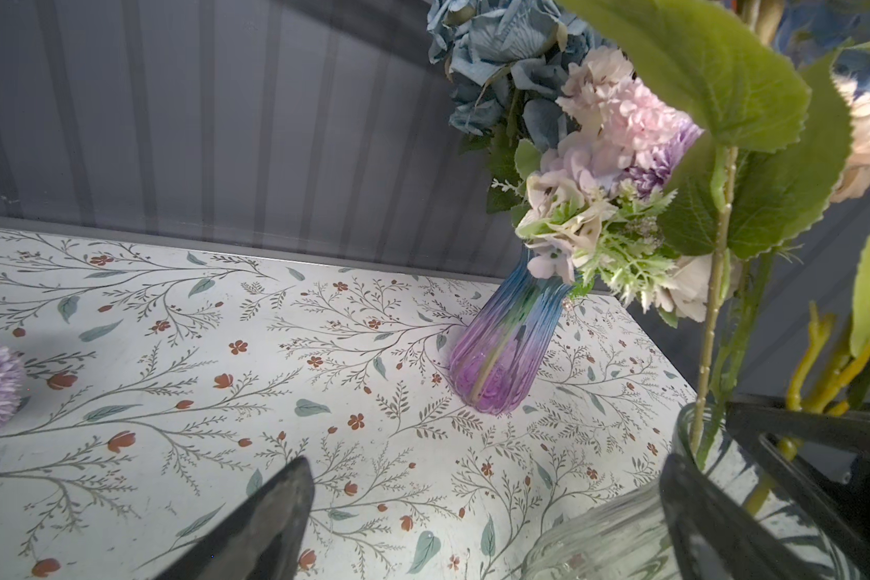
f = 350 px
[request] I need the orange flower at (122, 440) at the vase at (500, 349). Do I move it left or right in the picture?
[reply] right
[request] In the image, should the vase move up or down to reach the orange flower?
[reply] down
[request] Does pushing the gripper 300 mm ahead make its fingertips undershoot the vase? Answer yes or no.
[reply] No
